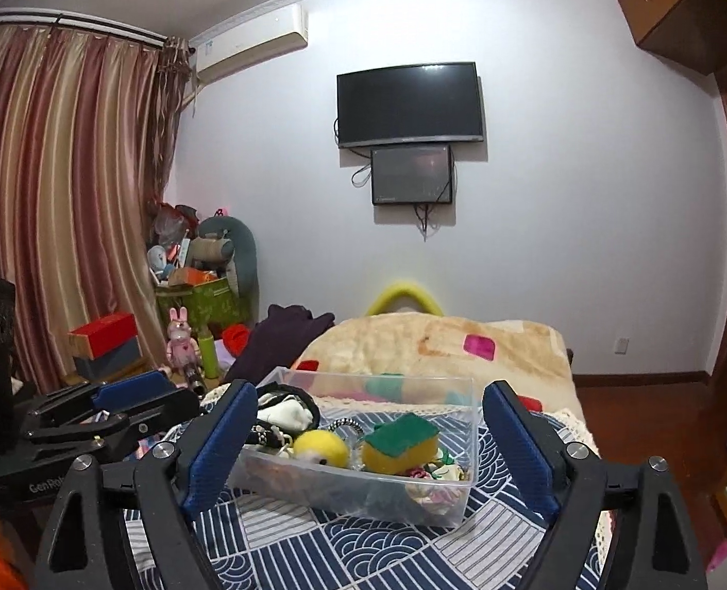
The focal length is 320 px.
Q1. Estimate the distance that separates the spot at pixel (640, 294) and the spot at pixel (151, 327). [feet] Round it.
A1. Somewhere around 9 feet.

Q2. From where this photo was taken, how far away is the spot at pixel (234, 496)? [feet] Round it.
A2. 1 foot from the camera.

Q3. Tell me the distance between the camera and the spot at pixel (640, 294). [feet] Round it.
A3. Looks like 4 feet.

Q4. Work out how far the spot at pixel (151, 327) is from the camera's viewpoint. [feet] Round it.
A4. I'd estimate 5 feet.

